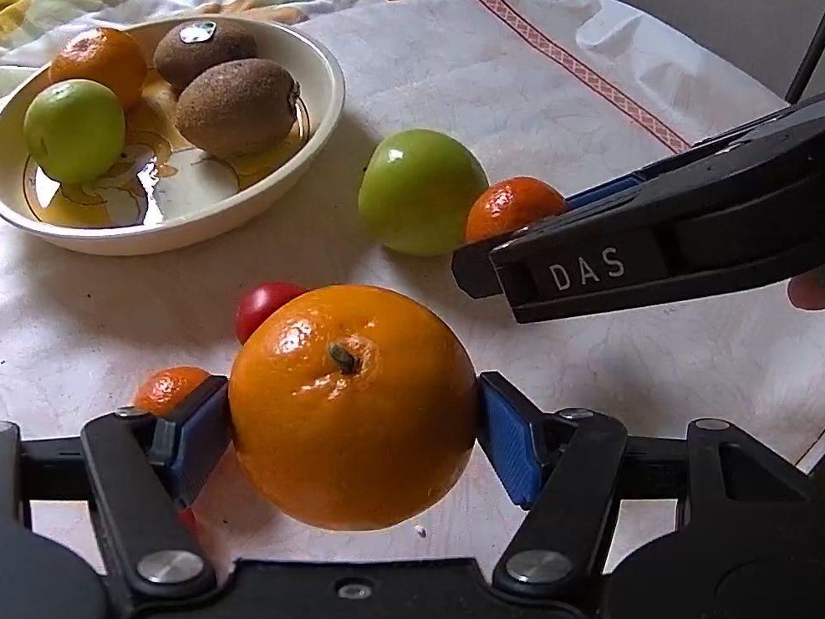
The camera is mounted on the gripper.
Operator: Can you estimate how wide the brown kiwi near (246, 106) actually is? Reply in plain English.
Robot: It's about 6.2 cm across.
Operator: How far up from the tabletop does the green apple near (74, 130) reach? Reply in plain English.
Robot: It's 5.3 cm tall.
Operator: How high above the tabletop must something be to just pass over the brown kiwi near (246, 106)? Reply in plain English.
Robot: Its top is 4.9 cm up.
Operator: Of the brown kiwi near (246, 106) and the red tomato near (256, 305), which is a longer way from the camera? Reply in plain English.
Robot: The brown kiwi is further away.
